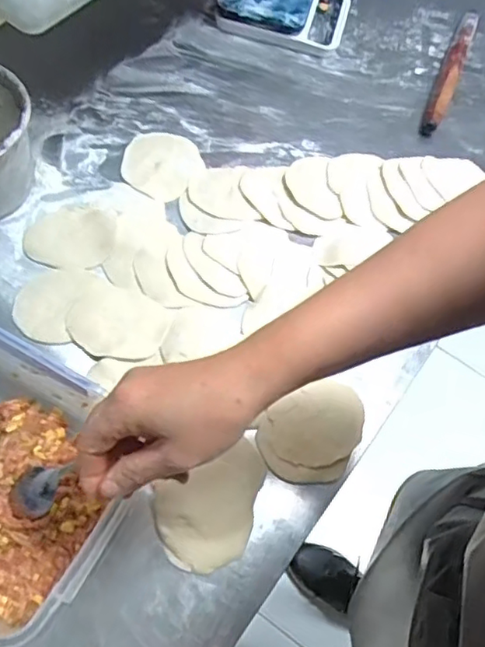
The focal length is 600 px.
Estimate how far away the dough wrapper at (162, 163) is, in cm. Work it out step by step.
Edges: (120, 167), (204, 167)
True span ≈ 10.6 cm
Span in pixels = 204 − 120 = 84 px
Distance = focal length × true span / span in pixels = 600 × 10.6 / 84 = 75.7 cm
